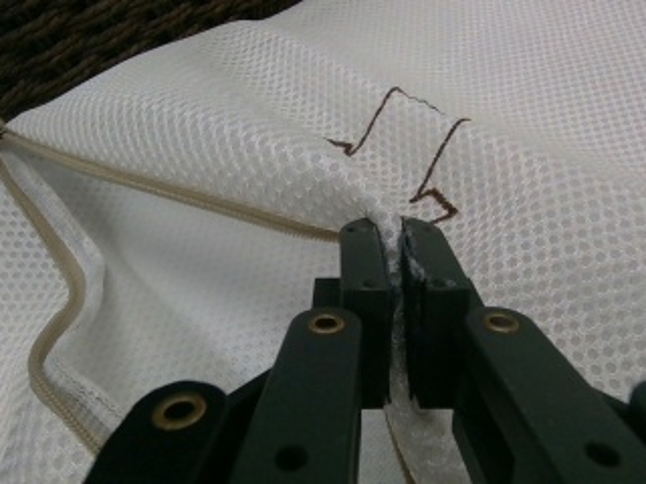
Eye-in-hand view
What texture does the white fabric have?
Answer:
A mesh of small holes
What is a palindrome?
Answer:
A palindrome is a word or phrase that reads the same forwards and backwards.
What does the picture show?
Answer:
A dark gripper is pinching white mesh fabric that has beige zipper-like edging and brown line markings, with a dark woven surface in the corner.
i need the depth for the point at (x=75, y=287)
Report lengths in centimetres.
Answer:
Roughly 16.3 centimetres.
